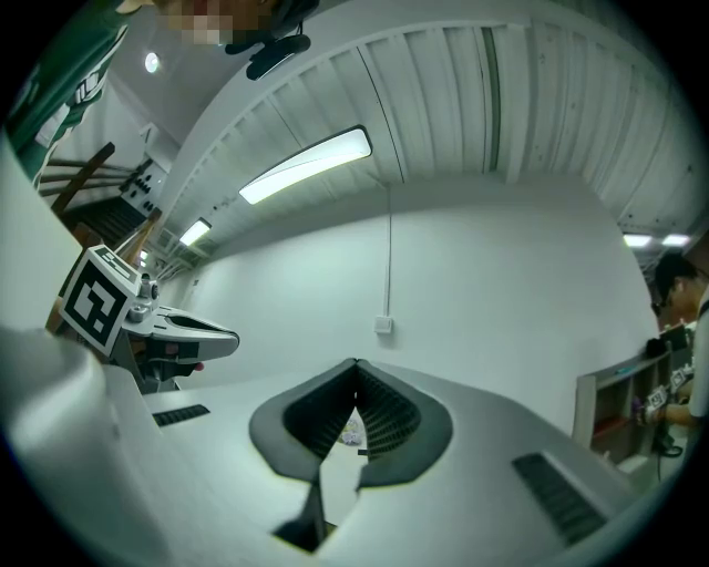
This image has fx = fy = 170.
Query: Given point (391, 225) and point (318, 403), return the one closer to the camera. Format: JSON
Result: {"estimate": "point (318, 403)"}
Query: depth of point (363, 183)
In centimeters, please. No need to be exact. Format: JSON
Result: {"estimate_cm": 140}
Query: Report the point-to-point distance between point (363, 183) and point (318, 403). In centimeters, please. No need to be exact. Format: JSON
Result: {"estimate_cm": 163}
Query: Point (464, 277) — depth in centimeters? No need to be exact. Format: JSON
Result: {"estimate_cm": 80}
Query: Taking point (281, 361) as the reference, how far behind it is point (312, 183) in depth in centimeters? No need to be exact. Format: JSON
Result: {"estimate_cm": 44}
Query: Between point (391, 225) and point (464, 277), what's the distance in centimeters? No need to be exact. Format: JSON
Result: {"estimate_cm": 61}
